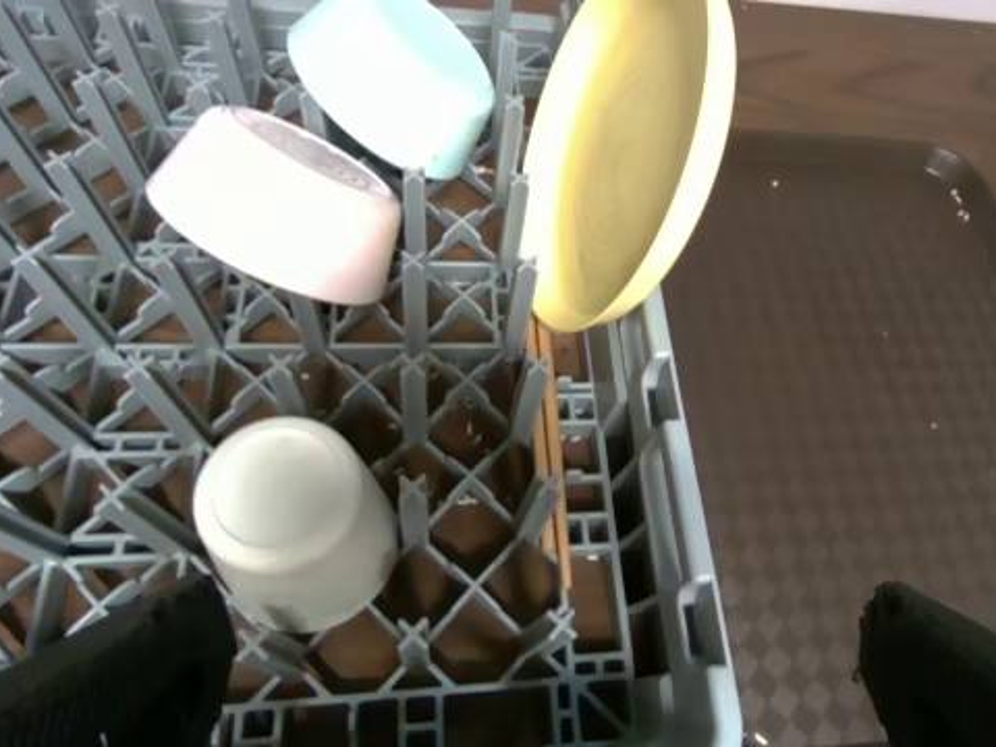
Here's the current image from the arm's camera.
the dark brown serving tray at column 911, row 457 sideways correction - Right 219 mm
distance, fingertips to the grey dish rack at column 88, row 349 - 338 mm
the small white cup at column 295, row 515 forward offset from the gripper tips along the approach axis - 115 mm
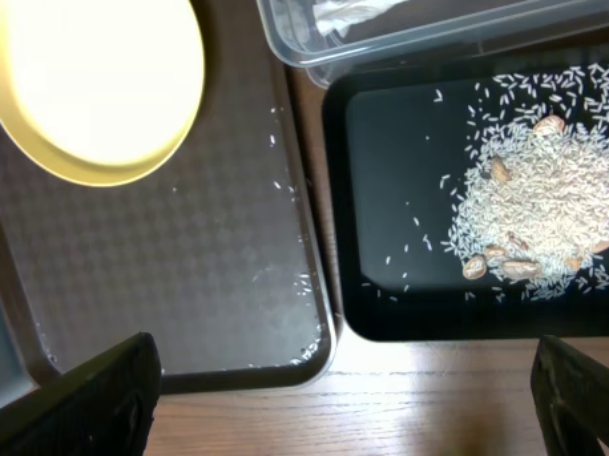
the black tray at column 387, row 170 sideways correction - Right 33 mm
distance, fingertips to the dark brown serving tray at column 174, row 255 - 301 mm
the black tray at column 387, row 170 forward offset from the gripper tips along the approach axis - 234 mm
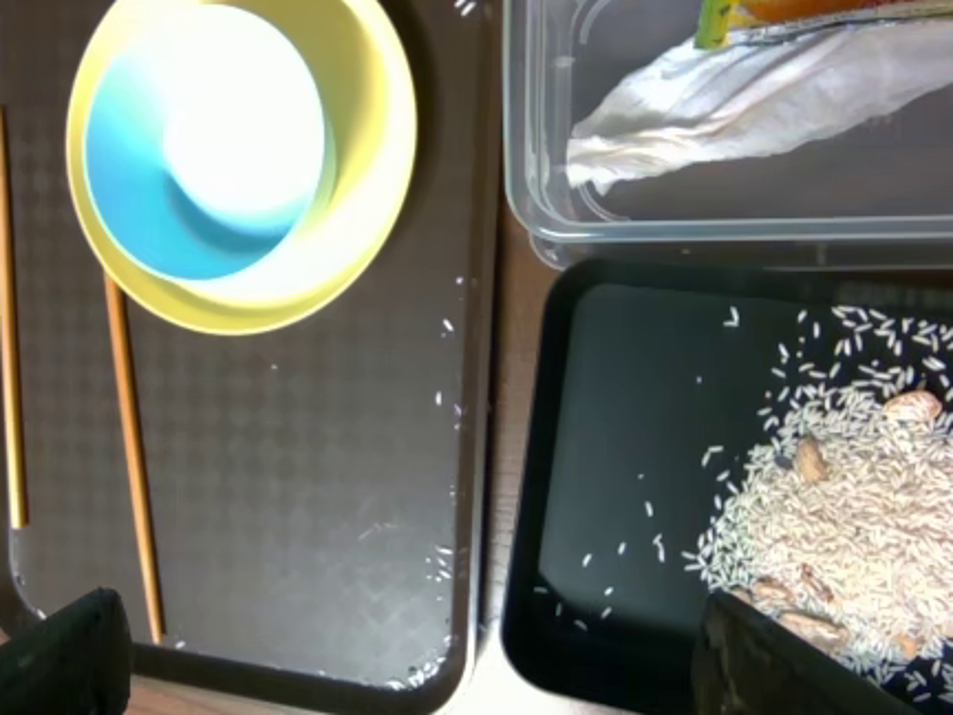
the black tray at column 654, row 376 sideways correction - Right 110 mm
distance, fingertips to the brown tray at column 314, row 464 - 277 mm
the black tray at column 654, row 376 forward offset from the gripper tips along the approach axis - 222 mm
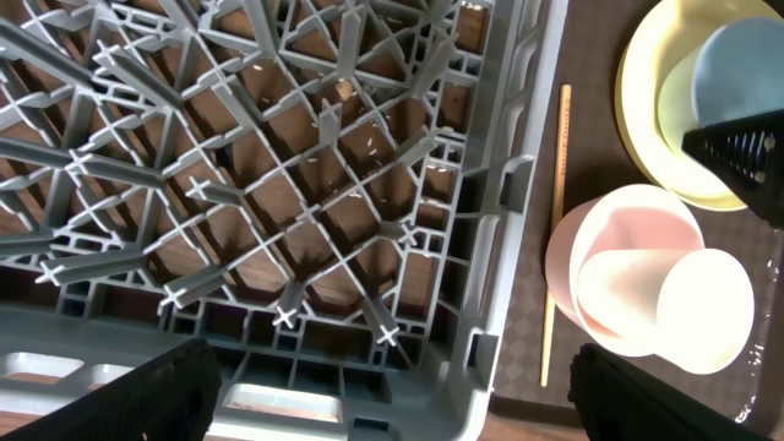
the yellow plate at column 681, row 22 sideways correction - Right 238 mm
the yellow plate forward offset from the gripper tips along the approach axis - 297 mm
